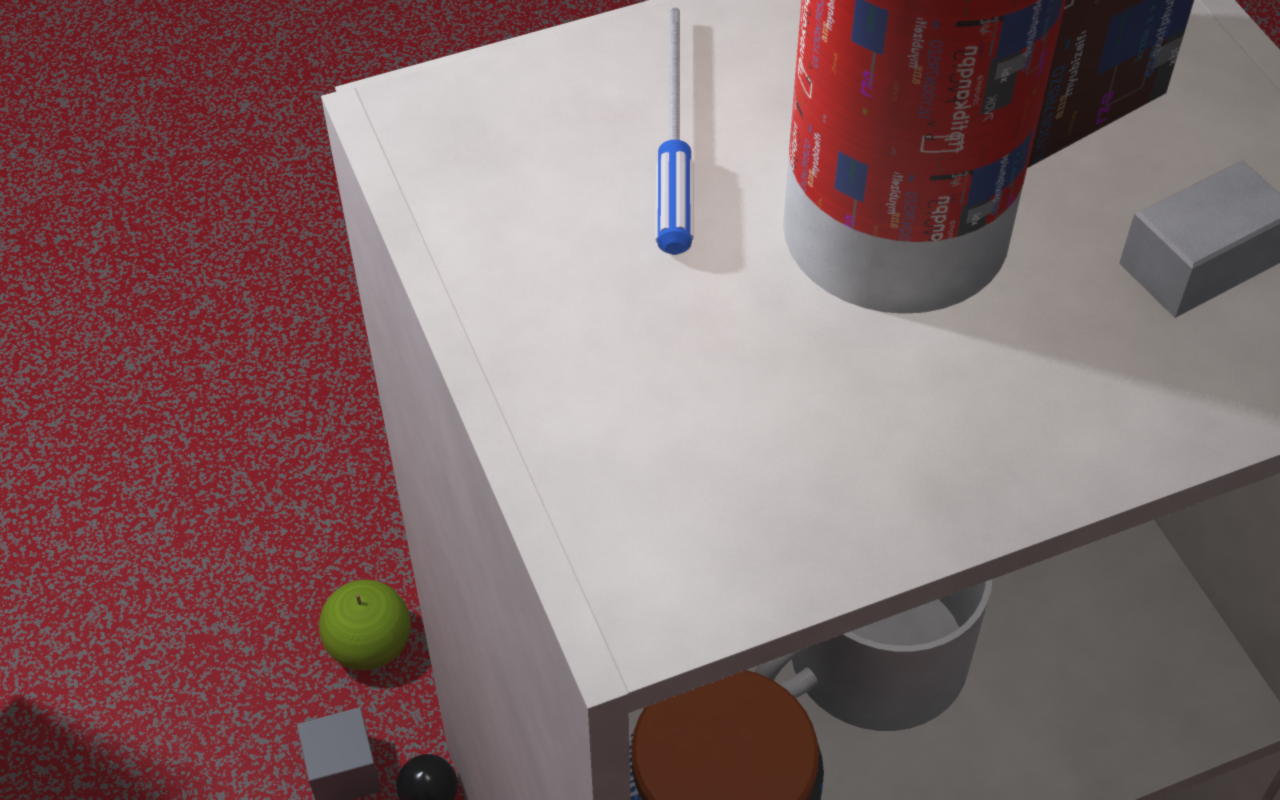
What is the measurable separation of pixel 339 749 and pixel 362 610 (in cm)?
9.7

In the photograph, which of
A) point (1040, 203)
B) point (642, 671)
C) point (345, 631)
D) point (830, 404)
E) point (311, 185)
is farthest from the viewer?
point (311, 185)

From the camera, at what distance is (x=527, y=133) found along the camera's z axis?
751 millimetres

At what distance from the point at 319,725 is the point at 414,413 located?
46.6 cm

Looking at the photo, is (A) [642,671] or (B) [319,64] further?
(B) [319,64]

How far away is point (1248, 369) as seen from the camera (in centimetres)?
67.6

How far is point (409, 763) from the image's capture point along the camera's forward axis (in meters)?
1.196

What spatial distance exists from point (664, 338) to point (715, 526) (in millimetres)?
85

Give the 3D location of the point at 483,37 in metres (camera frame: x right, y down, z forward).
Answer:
(-0.141, -0.327, 1.666)

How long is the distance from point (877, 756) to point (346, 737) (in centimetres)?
42.9

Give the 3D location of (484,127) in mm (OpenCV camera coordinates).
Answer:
(-63, -111, 753)

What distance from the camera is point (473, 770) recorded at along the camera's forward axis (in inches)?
43.06

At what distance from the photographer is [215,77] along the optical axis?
5.368 feet

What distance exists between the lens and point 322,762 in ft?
3.899

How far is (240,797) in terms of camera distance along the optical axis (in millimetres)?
1220

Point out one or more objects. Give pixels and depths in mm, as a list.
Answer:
- cube [339,756]: 1191 mm
- block [1205,238]: 674 mm

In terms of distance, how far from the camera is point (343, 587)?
1259 mm

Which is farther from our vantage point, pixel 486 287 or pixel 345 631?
pixel 345 631
